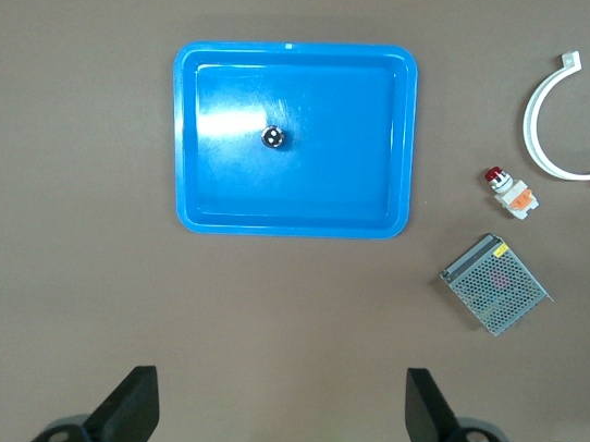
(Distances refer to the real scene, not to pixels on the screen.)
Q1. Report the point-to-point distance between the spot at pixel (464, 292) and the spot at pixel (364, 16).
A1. 16.4 inches

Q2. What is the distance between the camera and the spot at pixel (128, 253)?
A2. 25.9 inches

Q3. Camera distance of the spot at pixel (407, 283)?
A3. 25.3 inches

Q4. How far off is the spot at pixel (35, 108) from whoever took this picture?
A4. 24.9 inches

